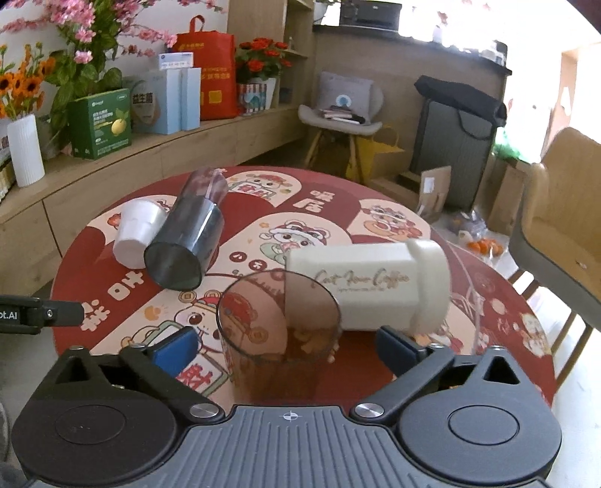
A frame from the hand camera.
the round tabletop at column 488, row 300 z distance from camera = 39.0 centimeters
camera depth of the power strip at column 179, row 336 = not in frame
